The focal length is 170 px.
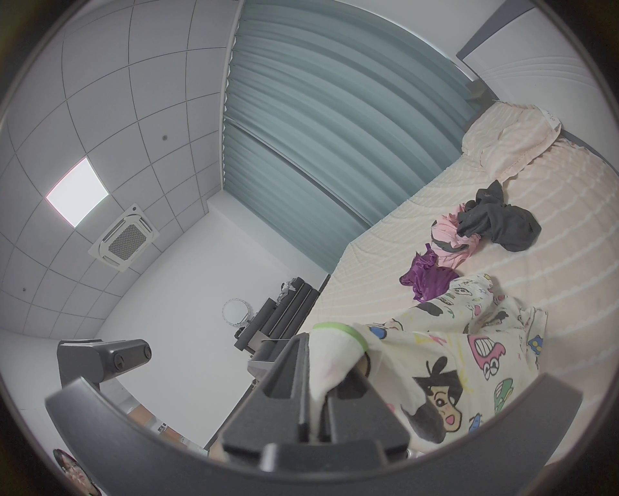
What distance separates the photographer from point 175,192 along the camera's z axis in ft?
6.929

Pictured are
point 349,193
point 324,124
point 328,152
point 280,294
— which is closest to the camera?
point 324,124

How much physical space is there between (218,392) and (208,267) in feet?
7.510

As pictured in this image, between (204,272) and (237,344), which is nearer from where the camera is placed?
(237,344)

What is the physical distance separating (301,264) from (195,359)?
261.0cm

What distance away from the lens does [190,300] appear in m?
2.553

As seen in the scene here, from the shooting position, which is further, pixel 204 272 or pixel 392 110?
pixel 204 272

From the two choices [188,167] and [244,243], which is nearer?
[188,167]

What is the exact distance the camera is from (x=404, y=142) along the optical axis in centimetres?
114.0

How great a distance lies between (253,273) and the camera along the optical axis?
10.286 ft

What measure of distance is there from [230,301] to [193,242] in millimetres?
1415

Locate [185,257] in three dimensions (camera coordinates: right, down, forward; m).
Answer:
(-2.399, 0.168, 2.793)

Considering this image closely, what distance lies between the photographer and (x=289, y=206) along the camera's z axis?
2.503 metres

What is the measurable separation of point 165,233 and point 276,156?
7.936ft

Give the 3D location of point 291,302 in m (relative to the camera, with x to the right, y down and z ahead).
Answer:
(-0.302, 0.944, 2.846)

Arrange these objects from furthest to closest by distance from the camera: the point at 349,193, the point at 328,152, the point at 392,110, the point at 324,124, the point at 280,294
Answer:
1. the point at 280,294
2. the point at 349,193
3. the point at 328,152
4. the point at 324,124
5. the point at 392,110

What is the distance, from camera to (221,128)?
200.0 centimetres

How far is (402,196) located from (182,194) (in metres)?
3.155

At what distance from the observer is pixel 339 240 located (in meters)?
2.436

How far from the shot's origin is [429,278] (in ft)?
1.531

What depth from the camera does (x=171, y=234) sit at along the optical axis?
262.8cm

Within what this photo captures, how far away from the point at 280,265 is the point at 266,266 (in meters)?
0.335

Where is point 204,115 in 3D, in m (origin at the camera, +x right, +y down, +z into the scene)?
(-1.367, -1.745, 1.592)
